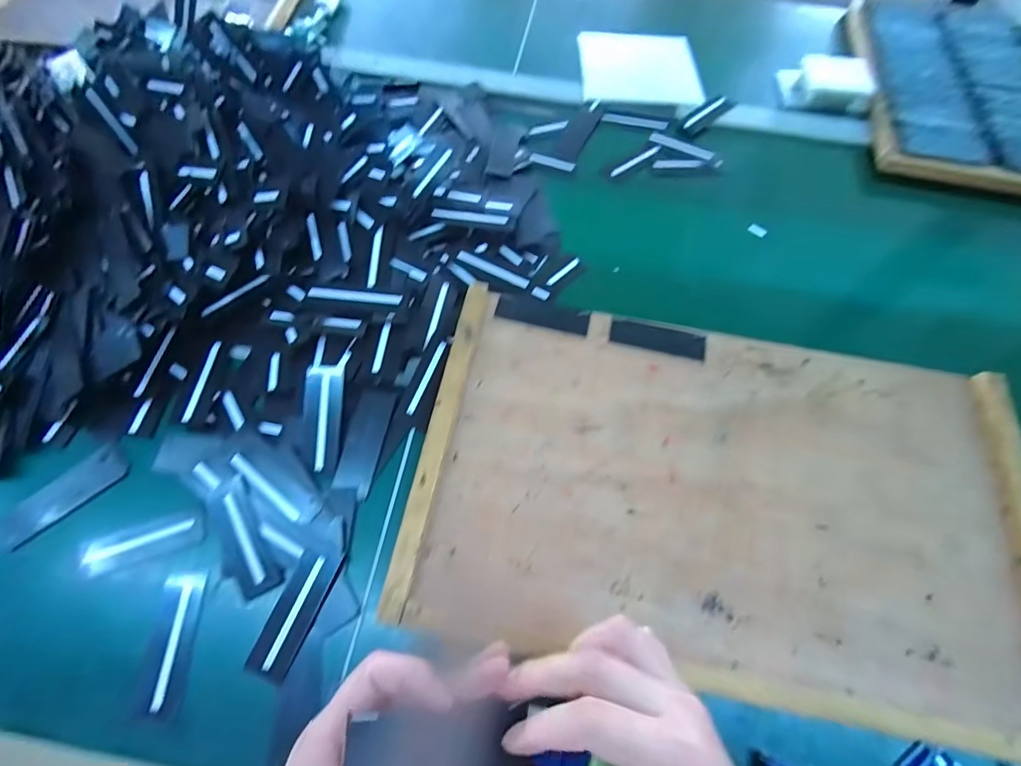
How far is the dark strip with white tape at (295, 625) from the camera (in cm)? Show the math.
Endpoints: (326, 554), (262, 676)
Physical size ≈ 10.1 cm
Size in pixels = √((326 - 262)² + (676 - 554)²) = 138 px
Focal length ≈ 480 px
Distance = focal length · physical size / size in pixels = 480 · 10.1 / 138 = 35.1 cm
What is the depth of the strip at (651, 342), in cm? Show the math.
Endpoints: (610, 328), (705, 348)
Physical size ≈ 9.4 cm
Size in pixels = √((705 - 610)² + (348 - 328)²) = 97 px
Distance = focal length · physical size / size in pixels = 480 · 9.4 / 97 = 46.5 cm
